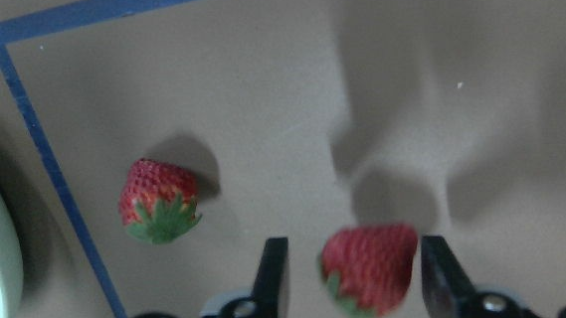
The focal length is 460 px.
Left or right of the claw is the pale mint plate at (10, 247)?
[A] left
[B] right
[A]
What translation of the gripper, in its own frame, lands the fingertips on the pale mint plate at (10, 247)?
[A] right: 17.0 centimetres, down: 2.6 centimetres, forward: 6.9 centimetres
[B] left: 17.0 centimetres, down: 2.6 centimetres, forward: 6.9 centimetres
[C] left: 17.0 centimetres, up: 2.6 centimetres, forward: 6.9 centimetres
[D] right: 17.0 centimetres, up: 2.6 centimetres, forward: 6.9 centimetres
[B]
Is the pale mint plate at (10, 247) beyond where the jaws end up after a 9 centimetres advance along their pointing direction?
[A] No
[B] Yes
[A]
